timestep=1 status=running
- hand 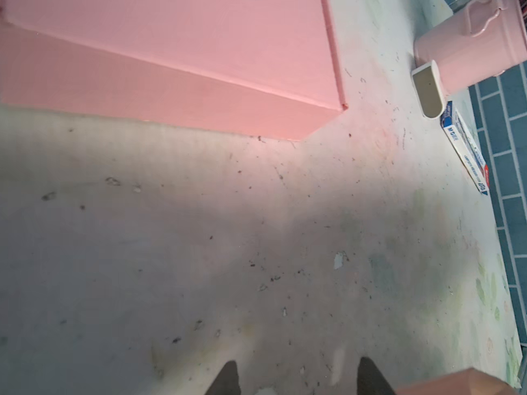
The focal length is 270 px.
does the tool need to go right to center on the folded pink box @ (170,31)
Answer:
no
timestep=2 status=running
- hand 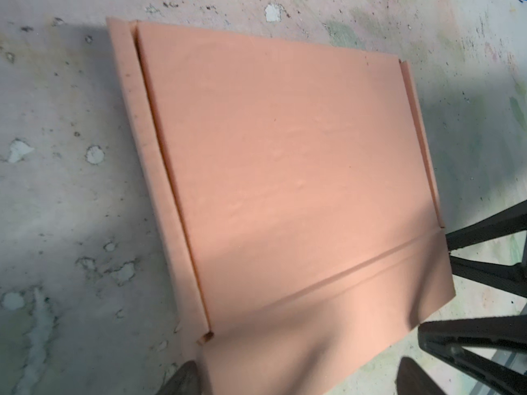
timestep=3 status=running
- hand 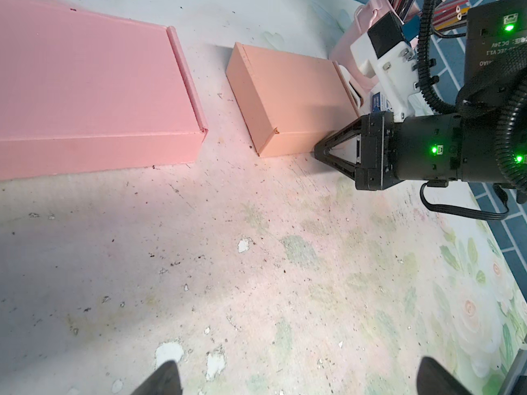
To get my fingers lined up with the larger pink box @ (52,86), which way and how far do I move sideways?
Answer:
15.7 centimetres to the left or so.
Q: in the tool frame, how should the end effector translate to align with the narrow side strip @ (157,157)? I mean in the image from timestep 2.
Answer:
Move 4.4 centimetres to the left and 6.3 centimetres up to align with the narrow side strip @ (157,157).
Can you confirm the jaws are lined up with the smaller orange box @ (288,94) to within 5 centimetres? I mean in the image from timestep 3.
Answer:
no
